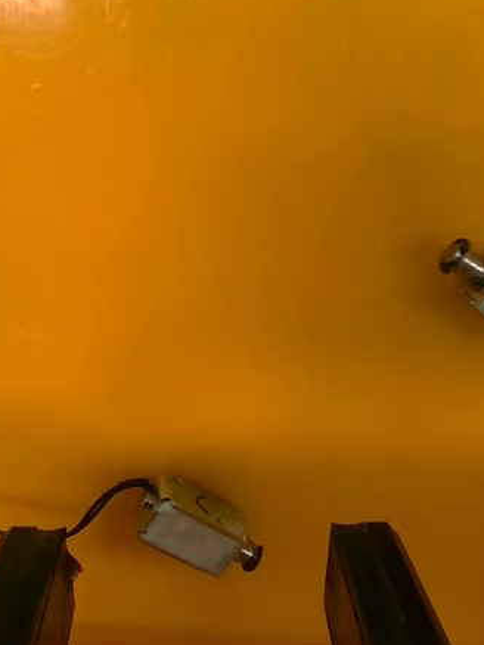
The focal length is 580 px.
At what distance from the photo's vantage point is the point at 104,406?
0.382 feet

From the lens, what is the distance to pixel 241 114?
0.321 ft

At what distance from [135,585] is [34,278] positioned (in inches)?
2.91

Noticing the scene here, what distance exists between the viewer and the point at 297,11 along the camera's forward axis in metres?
0.092

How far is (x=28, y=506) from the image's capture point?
4.86 inches

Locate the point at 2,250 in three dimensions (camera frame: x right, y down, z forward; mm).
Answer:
(-44, -13, 103)

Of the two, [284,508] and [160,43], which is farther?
[284,508]

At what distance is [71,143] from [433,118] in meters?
0.064

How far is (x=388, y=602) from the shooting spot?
0.087m

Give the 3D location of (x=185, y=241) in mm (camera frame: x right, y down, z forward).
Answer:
(-10, -15, 105)

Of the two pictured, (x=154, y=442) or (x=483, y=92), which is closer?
(x=483, y=92)

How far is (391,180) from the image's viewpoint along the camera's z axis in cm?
10.5

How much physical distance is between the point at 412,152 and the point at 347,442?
0.059m

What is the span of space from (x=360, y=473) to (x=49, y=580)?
67mm

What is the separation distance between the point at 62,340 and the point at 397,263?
0.214 feet

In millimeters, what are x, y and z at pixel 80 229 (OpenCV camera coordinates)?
(-29, -17, 103)

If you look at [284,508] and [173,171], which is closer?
[173,171]

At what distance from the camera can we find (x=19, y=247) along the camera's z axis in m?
0.103

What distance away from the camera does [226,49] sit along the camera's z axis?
9.4 cm

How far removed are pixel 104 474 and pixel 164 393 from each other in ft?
0.075

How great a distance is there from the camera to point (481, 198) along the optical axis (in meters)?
0.107
